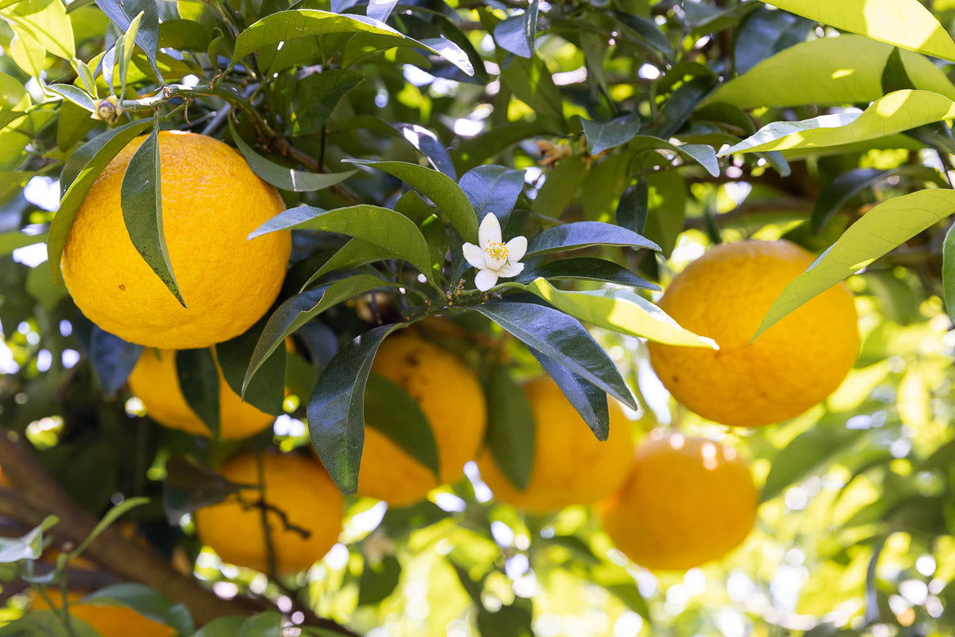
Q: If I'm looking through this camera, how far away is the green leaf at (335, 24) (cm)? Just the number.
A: 49.4
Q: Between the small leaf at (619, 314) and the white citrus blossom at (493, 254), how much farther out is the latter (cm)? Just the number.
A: 8.2
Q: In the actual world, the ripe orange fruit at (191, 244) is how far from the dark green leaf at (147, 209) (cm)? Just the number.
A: 4.1
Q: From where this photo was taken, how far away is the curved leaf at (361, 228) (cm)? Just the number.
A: 47.3
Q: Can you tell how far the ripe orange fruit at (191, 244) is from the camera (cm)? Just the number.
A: 50.9
